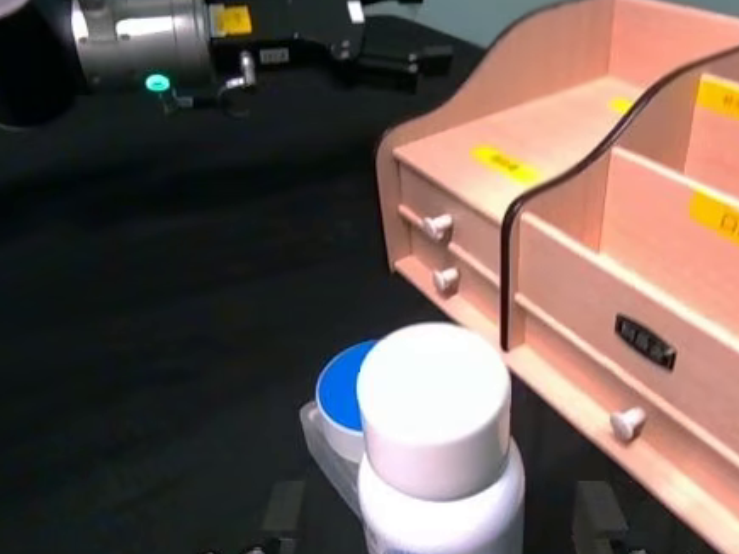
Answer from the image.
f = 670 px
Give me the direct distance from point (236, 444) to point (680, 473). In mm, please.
Around 205 mm.
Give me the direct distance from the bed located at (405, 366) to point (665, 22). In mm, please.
Not in view.
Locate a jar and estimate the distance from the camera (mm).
(338, 390), 272 mm
